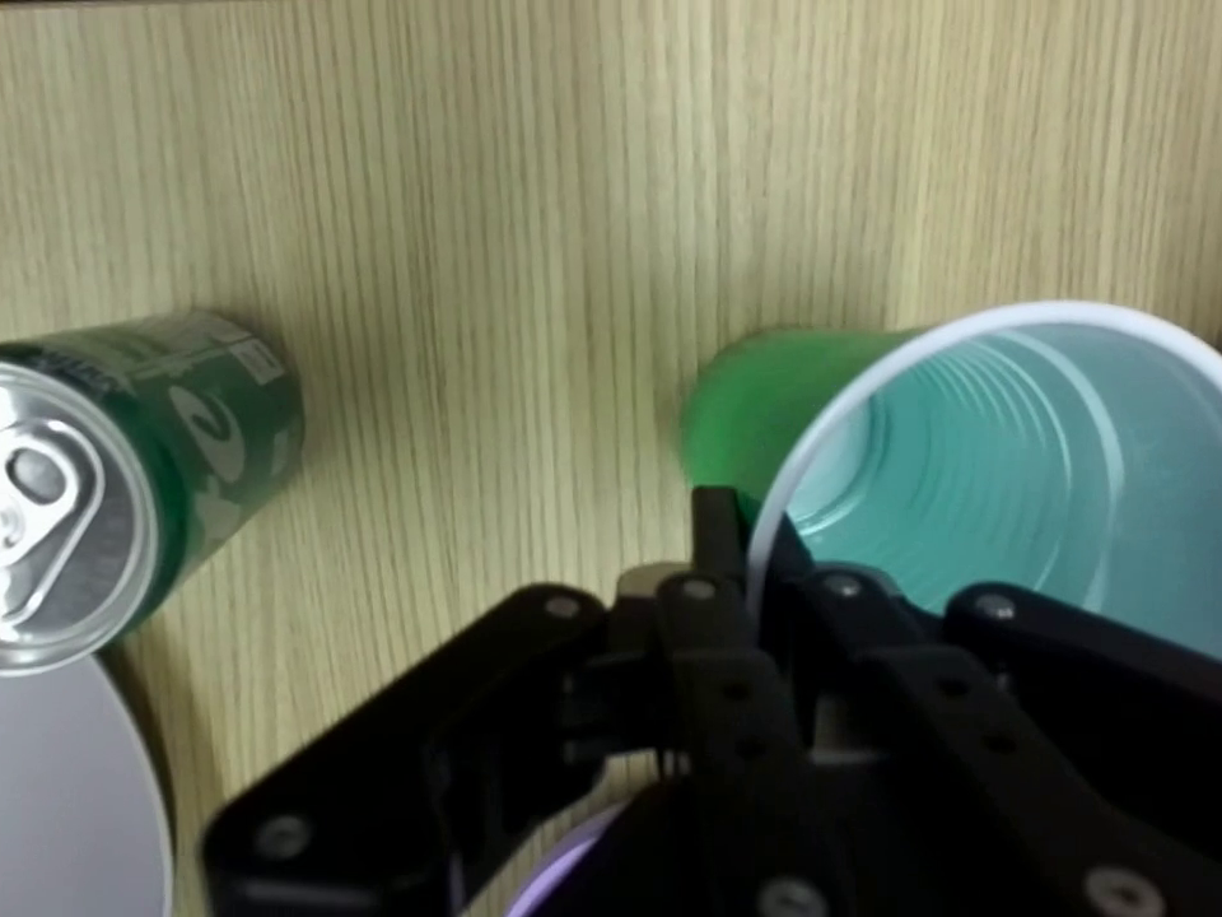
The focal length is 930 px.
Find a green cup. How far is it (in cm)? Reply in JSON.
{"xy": [1035, 447], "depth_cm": 18.9}
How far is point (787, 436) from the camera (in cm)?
14.6
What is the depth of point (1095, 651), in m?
0.11
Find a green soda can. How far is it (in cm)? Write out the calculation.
Position in the image: (56, 462)
Edge pixels: (45, 337), (96, 648)
Size in the image = sqrt((96 - 45)^2 + (648 - 337)^2) = 315 px
Actual size: about 5.3 cm
Distance from the camera = focal length * actual size / size in the image = 930 * 5.3 / 315 = 15.6 cm
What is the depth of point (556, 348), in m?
0.26
